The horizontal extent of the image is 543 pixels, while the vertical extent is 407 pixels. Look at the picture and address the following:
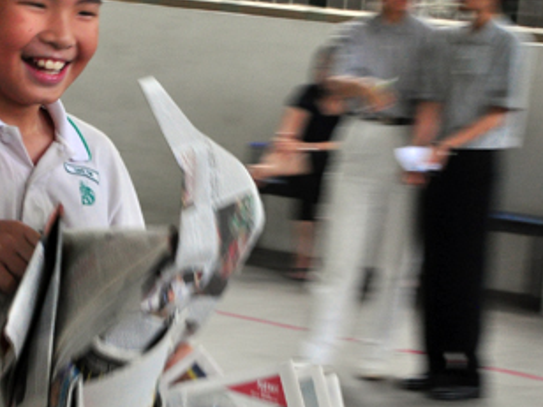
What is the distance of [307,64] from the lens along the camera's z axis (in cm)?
738

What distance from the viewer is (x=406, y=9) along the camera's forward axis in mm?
4478

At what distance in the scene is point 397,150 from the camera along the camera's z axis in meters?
4.33

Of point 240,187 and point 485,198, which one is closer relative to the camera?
point 240,187

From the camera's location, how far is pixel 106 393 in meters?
1.02

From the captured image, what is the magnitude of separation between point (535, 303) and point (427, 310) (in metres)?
2.19

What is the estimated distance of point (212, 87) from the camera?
7706 mm

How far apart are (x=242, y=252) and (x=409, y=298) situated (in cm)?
381

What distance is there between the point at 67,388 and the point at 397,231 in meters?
3.58

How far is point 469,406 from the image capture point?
14.6ft

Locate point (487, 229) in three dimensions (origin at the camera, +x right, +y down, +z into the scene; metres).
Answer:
(0.78, 0.10, 4.46)

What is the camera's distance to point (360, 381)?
4693 millimetres

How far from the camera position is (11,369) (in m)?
1.02

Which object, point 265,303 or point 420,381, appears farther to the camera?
point 265,303

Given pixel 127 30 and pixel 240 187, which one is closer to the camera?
pixel 240 187

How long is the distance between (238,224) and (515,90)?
11.2 feet

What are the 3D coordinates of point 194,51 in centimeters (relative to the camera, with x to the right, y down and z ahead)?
(-49, -97, 779)

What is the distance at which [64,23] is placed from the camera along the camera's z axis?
1.22m

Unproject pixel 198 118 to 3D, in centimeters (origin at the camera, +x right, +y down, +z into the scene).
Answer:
(-47, -54, 772)

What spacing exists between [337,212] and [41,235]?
3.38m

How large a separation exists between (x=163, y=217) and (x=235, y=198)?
6735 millimetres

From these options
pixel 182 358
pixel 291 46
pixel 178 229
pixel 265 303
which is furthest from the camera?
pixel 291 46

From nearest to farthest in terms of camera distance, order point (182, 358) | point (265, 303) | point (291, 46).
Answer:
point (182, 358) → point (265, 303) → point (291, 46)
